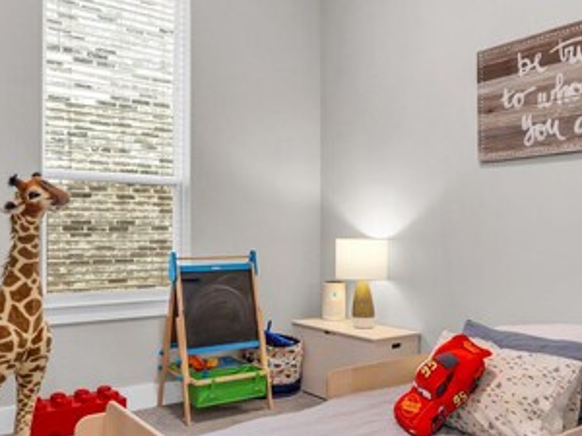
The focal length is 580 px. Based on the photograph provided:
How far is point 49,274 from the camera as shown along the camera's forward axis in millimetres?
3259

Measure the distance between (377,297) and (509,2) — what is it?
1890 millimetres

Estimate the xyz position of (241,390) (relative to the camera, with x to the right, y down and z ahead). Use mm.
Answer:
(-284, 994, 3336)

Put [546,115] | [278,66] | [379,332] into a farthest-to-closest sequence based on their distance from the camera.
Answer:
[278,66] → [379,332] → [546,115]

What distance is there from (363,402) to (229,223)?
179 centimetres

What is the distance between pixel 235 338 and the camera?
343 centimetres

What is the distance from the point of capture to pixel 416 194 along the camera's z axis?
3526mm

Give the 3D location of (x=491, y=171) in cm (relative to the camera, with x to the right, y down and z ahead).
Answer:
(107, -25, 310)

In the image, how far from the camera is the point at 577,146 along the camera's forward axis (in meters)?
2.71

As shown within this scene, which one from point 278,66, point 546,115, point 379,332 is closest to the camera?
point 546,115

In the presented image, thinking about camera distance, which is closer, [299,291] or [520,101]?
[520,101]

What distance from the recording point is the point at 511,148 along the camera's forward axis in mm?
2974

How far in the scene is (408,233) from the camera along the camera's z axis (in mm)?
3573

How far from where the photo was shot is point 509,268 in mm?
3008

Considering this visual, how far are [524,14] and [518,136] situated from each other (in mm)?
616

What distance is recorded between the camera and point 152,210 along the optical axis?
3.63 meters

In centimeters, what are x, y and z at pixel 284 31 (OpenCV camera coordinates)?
(-5, -131, 413)

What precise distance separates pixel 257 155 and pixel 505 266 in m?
1.78

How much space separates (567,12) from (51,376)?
323 cm

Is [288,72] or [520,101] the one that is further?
[288,72]

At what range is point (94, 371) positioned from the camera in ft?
10.9

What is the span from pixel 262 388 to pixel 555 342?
1.73 meters

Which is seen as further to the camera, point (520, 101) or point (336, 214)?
point (336, 214)
